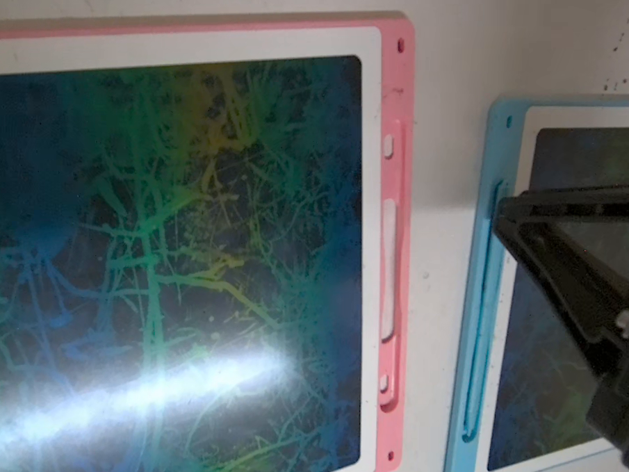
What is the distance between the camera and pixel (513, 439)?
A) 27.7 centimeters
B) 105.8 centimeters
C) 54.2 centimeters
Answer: A)
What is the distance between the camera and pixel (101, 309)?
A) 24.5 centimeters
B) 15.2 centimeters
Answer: B)
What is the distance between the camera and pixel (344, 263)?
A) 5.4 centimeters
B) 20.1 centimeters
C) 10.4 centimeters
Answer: B)
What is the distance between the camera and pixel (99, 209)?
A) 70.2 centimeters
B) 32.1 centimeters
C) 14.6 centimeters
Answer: C)
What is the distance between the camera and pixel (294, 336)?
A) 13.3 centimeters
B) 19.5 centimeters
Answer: B)
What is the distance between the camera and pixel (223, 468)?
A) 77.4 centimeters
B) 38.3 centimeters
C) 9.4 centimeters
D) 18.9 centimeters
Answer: D)
